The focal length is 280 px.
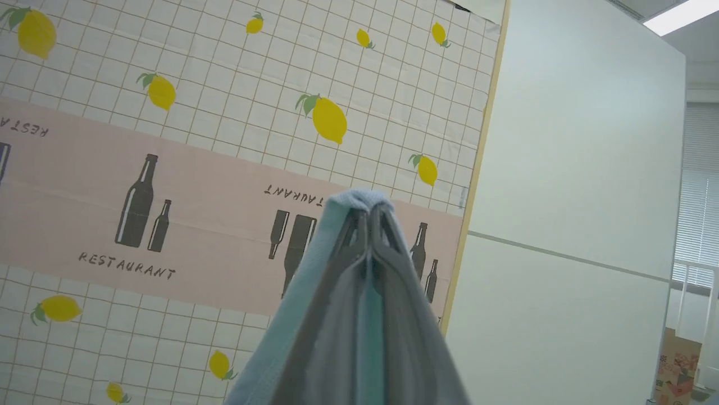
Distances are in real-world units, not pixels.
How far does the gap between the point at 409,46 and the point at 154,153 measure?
604mm

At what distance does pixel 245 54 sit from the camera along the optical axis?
1.868 feet

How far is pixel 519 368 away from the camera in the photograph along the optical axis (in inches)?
35.56

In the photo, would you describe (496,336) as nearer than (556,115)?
Yes

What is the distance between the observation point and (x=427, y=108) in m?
0.67

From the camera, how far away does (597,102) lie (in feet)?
3.39

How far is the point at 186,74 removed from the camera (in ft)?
1.77

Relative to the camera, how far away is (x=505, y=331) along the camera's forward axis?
0.90m

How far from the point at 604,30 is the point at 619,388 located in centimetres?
143.2

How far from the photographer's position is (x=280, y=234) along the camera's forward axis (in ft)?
1.88

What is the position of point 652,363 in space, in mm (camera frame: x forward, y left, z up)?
(1053, -1229, -718)

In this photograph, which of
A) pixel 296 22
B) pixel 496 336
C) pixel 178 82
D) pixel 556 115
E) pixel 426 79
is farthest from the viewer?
pixel 556 115

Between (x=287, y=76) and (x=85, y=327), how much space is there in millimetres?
628

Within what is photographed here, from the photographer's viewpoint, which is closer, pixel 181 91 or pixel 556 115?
pixel 181 91

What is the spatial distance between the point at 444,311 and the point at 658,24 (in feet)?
5.11

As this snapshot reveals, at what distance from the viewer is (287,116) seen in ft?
1.92

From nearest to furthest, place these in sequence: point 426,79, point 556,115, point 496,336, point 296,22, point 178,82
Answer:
1. point 178,82
2. point 296,22
3. point 426,79
4. point 496,336
5. point 556,115

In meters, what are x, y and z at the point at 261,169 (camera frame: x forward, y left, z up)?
(0.569, 0.201, 0.048)

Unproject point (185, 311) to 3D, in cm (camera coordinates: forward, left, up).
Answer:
(52.5, 33.9, -23.4)

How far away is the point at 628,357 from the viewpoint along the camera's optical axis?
3.349 feet

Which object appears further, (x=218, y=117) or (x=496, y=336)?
(x=496, y=336)

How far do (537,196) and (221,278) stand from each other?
1.00 m

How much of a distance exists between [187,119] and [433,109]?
54.3cm
